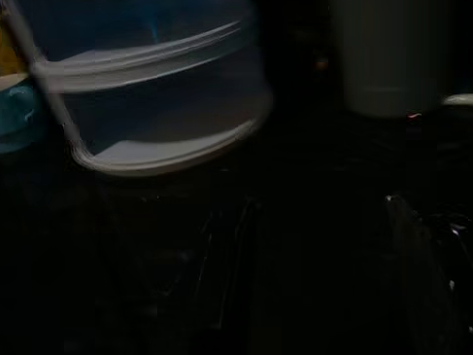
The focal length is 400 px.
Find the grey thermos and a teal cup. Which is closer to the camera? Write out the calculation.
Grey thermos: at (388, 20), depth ≈ 34.2 cm
Teal cup: at (5, 112), depth ≈ 47.1 cm
Comparison: 34.2 < 47.1
Closer: grey thermos
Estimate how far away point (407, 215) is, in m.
0.097
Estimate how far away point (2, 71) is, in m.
0.517
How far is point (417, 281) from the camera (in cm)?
8.5
